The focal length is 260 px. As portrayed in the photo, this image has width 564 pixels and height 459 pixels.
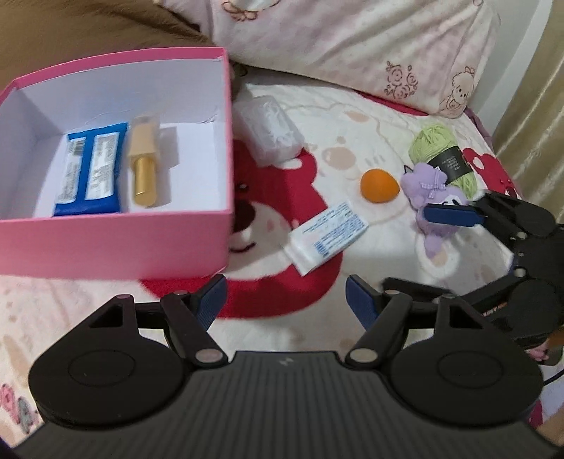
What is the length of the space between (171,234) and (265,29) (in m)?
0.282

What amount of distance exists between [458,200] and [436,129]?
0.107 m

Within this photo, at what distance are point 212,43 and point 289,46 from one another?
10.2 centimetres

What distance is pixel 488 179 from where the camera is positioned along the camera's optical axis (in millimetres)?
398

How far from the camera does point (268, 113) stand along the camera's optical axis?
301mm

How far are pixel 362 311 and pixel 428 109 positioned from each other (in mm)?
488

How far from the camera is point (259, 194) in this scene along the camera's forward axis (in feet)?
0.890

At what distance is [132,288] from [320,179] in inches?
9.05

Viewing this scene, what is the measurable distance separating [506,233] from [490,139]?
0.527 meters

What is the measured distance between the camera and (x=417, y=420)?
0.037 metres

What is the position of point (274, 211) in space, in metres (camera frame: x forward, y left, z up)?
(0.266, 0.010, 0.007)

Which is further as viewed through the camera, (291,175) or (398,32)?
(398,32)

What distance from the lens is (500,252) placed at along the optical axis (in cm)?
31.1

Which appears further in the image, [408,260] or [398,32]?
[398,32]

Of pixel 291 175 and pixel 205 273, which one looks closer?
pixel 205 273

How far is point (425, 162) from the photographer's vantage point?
0.324 meters

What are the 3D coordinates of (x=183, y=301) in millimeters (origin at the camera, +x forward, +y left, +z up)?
(94, 39, -32)

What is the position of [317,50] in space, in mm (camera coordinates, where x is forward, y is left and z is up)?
(319, -48, 238)

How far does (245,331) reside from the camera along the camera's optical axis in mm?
198

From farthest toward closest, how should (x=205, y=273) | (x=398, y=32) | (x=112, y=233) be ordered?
(x=398, y=32) → (x=205, y=273) → (x=112, y=233)

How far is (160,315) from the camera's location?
83 millimetres

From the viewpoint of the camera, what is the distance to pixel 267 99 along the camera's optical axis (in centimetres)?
30.9

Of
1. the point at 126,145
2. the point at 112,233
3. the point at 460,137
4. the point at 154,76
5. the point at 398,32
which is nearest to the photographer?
the point at 112,233
